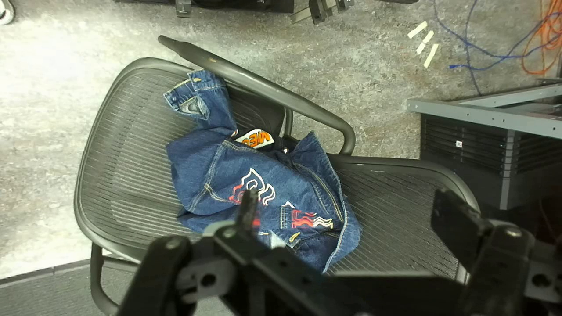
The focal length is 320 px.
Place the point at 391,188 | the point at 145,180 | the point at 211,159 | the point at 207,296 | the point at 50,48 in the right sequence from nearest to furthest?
the point at 207,296
the point at 391,188
the point at 211,159
the point at 145,180
the point at 50,48

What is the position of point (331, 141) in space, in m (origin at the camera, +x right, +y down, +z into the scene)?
(0.211, -0.072, 1.385)

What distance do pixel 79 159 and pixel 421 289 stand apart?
131.8 cm

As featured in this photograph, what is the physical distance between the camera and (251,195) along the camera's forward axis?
14.6 centimetres

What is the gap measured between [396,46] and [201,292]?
57.55 inches

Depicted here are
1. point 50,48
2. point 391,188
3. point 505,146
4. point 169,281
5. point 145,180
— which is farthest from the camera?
point 505,146

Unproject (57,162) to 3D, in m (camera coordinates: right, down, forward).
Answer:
(-0.795, 0.014, 1.140)

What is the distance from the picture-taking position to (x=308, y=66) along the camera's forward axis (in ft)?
4.224

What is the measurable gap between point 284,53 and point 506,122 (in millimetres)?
799

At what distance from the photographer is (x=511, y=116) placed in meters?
1.023

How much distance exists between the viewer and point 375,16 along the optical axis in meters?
1.309

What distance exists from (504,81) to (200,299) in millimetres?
1913

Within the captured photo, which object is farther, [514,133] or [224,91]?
[514,133]

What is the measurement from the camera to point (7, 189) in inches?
44.09

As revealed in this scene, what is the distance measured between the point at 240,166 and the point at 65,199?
908 millimetres

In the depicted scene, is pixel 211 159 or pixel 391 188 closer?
pixel 391 188

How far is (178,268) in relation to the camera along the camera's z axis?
0.096 m

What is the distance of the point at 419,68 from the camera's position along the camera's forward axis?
4.723ft

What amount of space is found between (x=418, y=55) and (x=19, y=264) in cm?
180.7

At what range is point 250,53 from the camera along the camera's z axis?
121.1 cm

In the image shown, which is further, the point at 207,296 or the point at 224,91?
the point at 224,91

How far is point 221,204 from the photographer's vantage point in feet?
2.217

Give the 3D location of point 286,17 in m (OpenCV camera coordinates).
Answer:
(0.016, -0.530, 1.211)
